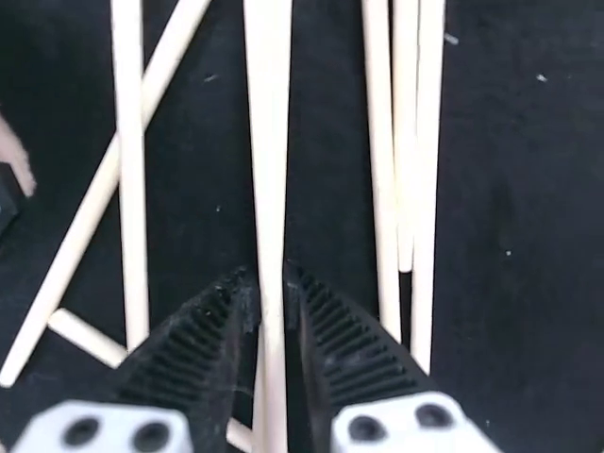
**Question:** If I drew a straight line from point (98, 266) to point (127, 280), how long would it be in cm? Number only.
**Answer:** 0.9

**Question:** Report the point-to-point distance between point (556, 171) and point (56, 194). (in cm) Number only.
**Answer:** 13.4

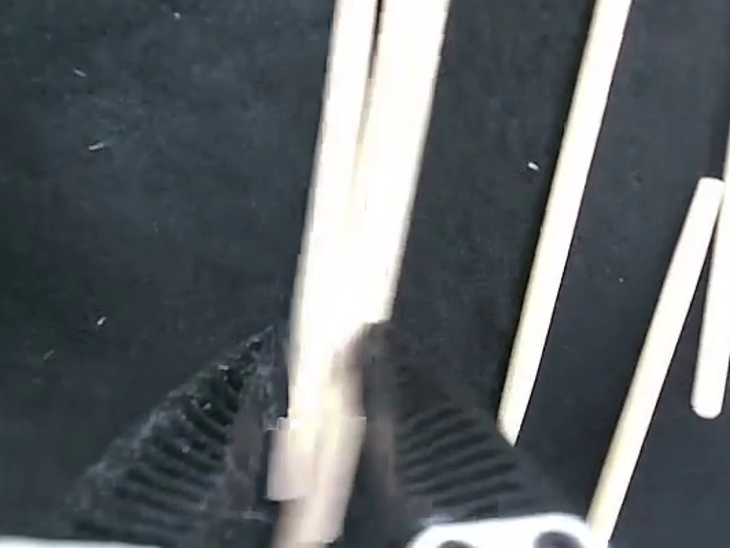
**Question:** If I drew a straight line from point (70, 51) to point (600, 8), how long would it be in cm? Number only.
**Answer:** 9.9

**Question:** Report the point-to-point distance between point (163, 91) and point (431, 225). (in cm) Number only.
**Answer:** 5.7

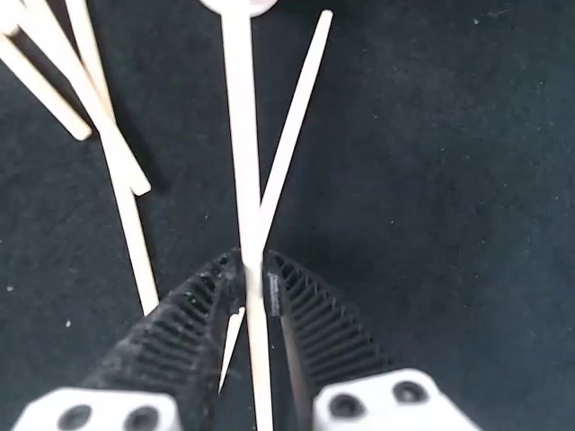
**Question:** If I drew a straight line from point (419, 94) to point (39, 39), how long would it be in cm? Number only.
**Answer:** 14.1

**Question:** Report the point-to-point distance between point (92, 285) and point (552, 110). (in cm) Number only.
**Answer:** 20.6

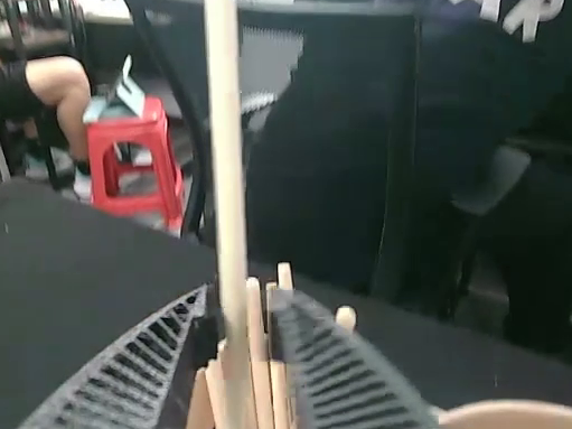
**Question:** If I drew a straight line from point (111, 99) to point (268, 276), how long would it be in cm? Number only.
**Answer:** 129.4

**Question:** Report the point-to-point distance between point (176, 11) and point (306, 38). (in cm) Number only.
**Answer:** 17.5

